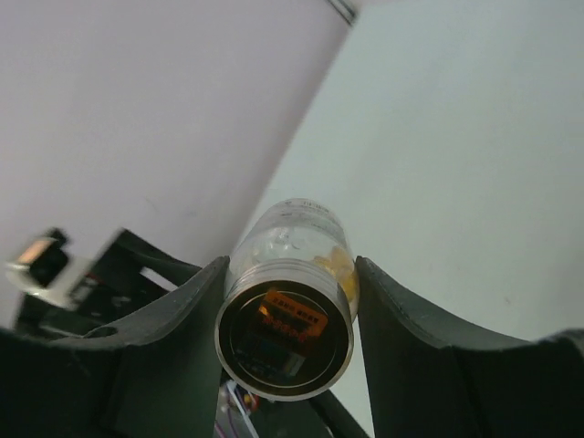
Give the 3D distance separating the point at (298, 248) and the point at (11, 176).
around 735 millimetres
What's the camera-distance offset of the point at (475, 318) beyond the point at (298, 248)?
around 300 millimetres
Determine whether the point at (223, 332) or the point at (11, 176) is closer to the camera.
the point at (223, 332)
